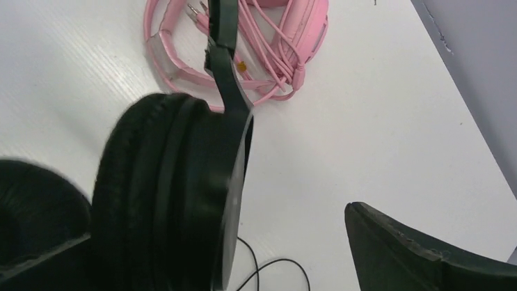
<question>Can you tell me whether the black headphones seen at (x=163, y=218) or the pink headphones seen at (x=284, y=55) is farther from the gripper's fingertips?</question>
<answer>The pink headphones.</answer>
<question>To head to the padded ear cup seen at (x=31, y=205), should the pink headphones seen at (x=284, y=55) move down or up in the image?</question>
<answer>Down.</answer>
<question>The padded ear cup seen at (x=31, y=205) must be brought in line with the gripper. Does it move left or right in the image?</question>
<answer>Right.</answer>
<question>The pink headphones seen at (x=284, y=55) doesn't move, so does the padded ear cup seen at (x=31, y=205) have to travel farther from the camera or closer to the camera to get to it?</question>
<answer>Farther.</answer>
